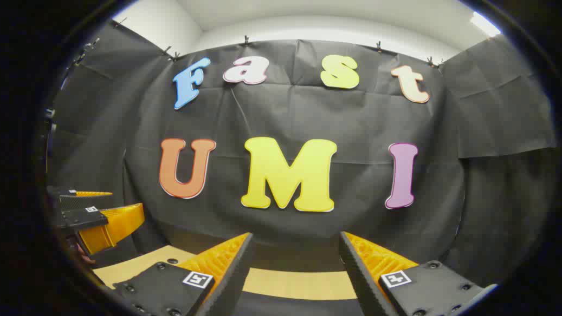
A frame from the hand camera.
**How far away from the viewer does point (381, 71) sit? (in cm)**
It's 78.1 centimetres away.

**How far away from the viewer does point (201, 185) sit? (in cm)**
It's 66.2 centimetres away.

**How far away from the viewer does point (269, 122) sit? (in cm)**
It's 71.6 centimetres away.

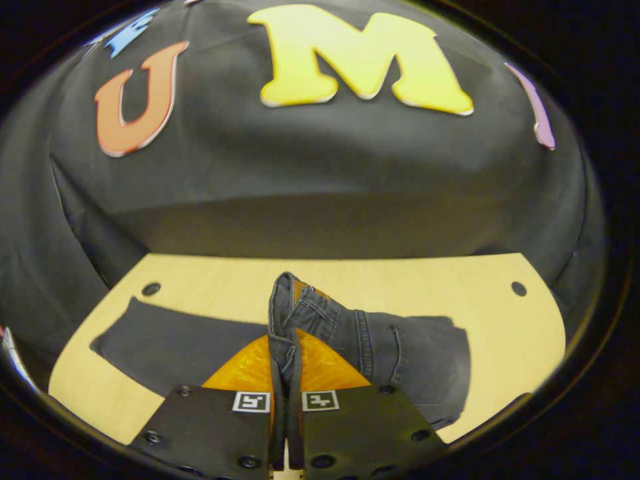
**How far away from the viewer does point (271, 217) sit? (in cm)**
It's 38.5 centimetres away.

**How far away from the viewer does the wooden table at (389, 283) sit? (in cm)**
It's 39.6 centimetres away.

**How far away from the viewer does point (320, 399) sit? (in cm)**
It's 6.0 centimetres away.

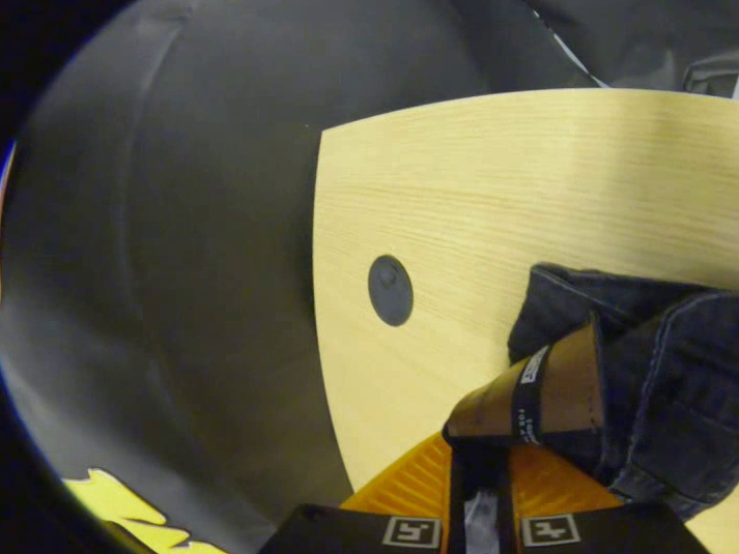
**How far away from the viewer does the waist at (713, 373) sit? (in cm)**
It's 6.9 centimetres away.

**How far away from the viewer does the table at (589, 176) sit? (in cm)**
It's 11.9 centimetres away.

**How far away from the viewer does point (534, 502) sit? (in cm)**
It's 6.2 centimetres away.

